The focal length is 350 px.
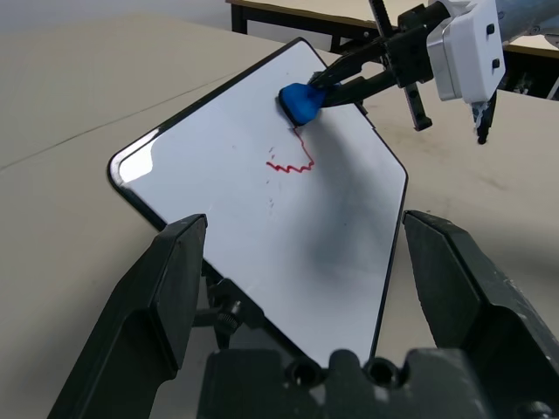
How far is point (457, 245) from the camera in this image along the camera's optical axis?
0.084 meters

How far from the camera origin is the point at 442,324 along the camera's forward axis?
0.280ft

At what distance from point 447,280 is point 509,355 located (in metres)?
0.021

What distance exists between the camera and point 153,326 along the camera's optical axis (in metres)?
0.073

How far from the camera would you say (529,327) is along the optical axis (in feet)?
0.207

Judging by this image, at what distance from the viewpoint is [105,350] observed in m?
0.063

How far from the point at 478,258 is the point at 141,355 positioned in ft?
0.257

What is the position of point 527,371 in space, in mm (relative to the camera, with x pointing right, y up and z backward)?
(45, -29, -62)

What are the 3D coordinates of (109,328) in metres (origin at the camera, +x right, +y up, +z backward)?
(-0.033, -0.023, -0.067)

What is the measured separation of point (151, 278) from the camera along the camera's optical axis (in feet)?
0.253

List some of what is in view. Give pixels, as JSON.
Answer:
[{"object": "red squiggle", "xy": [288, 168]}]

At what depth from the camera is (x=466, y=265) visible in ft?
0.257

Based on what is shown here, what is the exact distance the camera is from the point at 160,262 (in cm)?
8.2
